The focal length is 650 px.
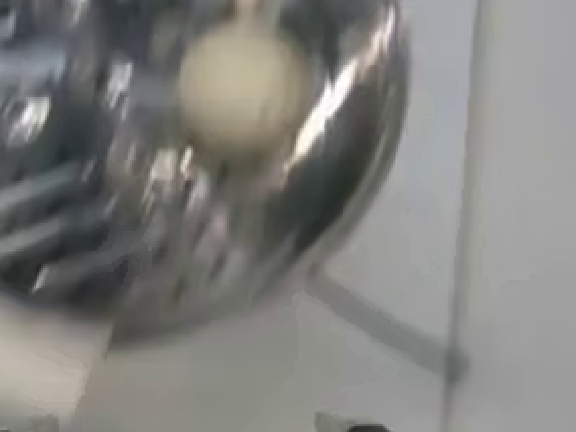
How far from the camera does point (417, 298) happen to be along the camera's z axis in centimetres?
57.8

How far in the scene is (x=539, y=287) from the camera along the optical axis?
531 mm

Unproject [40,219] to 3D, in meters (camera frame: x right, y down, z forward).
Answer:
(-0.130, 0.001, 0.327)

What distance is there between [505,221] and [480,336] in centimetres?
9.8

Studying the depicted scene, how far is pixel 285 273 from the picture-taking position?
340 millimetres

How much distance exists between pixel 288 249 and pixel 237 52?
0.357ft

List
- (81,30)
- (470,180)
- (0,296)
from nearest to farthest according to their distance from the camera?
(0,296)
(81,30)
(470,180)

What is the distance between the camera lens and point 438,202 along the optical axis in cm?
61.5

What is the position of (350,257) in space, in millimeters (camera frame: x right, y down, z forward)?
(49, 36, 564)

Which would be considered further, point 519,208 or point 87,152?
point 519,208

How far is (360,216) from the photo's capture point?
13.04 inches

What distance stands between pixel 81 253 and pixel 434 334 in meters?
0.346

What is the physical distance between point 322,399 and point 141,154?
266mm

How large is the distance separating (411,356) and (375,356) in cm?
3.3

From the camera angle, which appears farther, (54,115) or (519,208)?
(519,208)

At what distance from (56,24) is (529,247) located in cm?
39.5

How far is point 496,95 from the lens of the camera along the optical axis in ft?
2.156

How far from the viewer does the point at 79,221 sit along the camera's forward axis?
33.5cm

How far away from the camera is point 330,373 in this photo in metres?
0.528

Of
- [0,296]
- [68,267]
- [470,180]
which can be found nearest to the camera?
[0,296]

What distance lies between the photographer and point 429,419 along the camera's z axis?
0.553 metres

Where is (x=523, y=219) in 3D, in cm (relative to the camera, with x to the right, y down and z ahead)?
(18.5, 0.5, 57.1)

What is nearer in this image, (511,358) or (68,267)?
(68,267)
